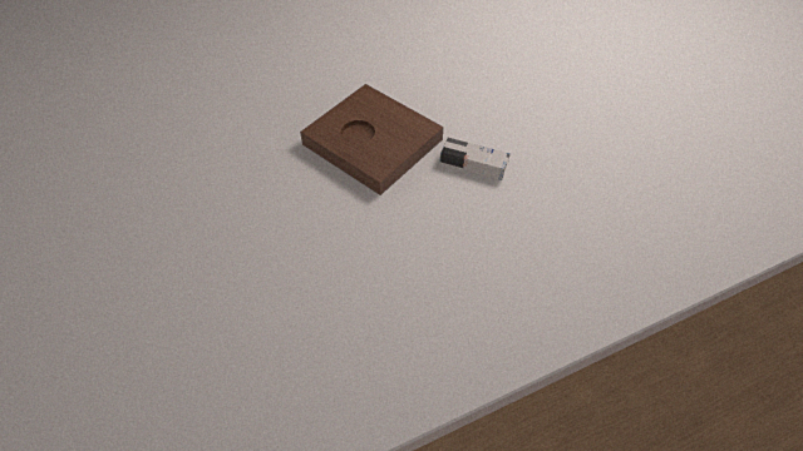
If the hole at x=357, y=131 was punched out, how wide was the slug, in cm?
3.9
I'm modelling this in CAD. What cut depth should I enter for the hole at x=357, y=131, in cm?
0.7
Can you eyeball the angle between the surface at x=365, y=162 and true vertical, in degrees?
90
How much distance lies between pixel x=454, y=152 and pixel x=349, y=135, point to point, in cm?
12.2
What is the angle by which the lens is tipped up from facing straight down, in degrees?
37
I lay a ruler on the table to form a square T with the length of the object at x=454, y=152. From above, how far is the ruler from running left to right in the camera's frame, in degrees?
70
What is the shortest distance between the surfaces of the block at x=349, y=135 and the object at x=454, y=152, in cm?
1.2
